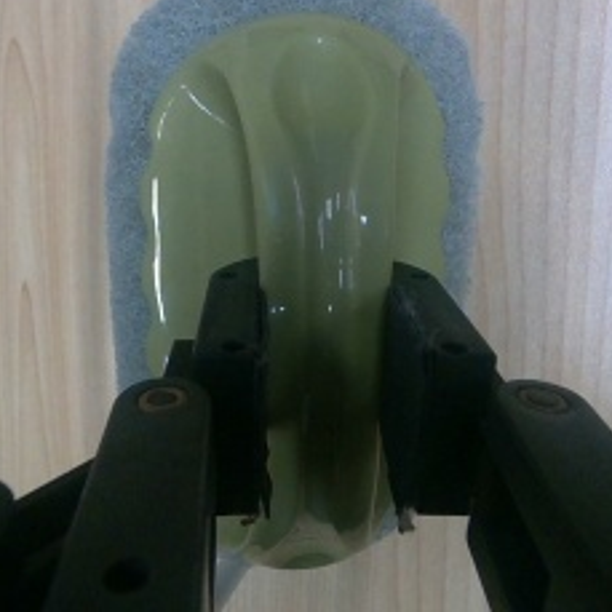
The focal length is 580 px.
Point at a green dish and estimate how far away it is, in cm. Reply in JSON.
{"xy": [297, 180], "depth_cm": 9.6}
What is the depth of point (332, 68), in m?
0.097
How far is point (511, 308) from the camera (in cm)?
18.2
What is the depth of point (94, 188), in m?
0.222
